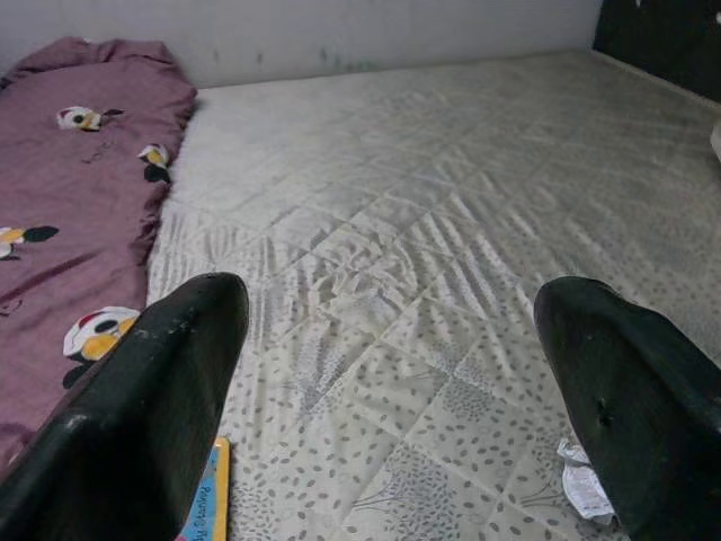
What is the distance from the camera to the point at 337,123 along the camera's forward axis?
3.472 feet

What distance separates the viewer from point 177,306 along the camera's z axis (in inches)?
3.07

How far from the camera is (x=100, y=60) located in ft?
3.83

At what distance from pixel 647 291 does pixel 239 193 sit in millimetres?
664

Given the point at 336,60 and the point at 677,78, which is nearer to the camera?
the point at 677,78

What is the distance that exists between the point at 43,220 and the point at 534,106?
104.9cm

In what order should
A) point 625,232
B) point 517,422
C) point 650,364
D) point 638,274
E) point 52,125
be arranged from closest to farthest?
point 650,364, point 517,422, point 638,274, point 625,232, point 52,125

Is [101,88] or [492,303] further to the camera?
[101,88]

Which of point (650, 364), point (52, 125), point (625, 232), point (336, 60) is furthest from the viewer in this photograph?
point (336, 60)

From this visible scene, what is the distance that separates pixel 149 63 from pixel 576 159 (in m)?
1.05

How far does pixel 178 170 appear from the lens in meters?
0.91

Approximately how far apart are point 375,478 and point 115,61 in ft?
4.06

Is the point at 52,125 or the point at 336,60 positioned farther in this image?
the point at 336,60

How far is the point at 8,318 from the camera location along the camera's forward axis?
57.0cm

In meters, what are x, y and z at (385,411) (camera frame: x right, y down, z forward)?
(0.023, 0.142, 0.466)

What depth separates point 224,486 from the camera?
409mm

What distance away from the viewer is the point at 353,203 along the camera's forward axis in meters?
0.78

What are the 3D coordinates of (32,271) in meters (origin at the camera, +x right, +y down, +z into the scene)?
(-0.466, -0.003, 0.639)

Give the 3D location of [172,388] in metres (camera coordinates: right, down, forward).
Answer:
(-0.027, 0.016, 0.065)

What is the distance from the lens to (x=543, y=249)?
2.165ft

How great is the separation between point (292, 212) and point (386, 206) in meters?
0.16

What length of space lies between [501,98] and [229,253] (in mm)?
817

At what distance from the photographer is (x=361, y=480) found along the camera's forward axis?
1.357 feet
